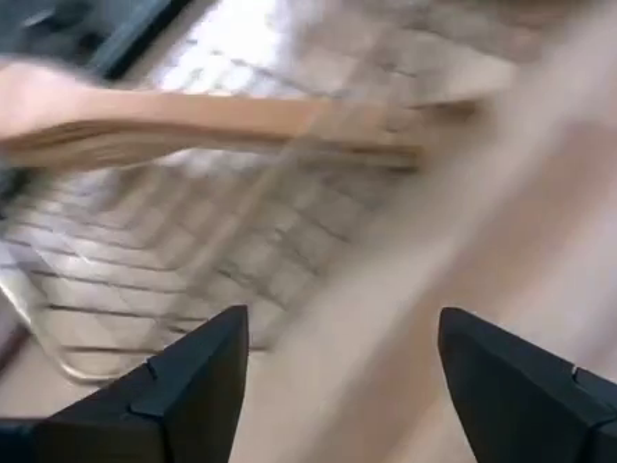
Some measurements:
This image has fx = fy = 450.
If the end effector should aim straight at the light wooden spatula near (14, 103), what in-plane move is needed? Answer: Left: 19.5 centimetres and up: 4.9 centimetres.
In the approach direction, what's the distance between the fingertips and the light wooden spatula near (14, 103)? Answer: Around 20.5 centimetres.
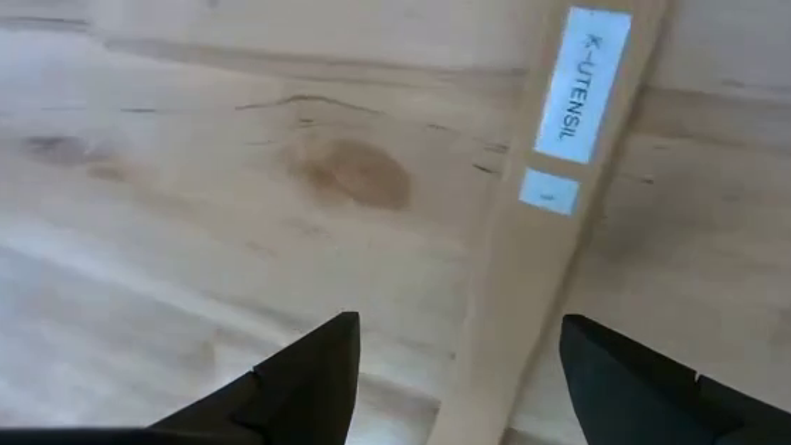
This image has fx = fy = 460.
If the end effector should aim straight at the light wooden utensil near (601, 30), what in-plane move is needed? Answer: Right: 2.7 centimetres and up: 6.8 centimetres.
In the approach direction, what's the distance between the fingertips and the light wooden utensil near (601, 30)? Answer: Around 1.3 centimetres.
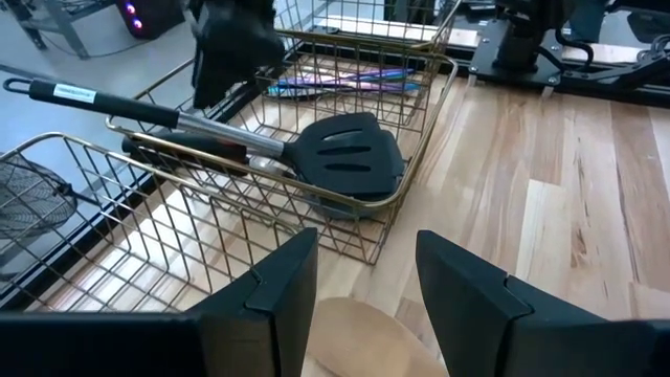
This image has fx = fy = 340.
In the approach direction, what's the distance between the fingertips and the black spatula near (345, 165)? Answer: Around 27.0 centimetres.
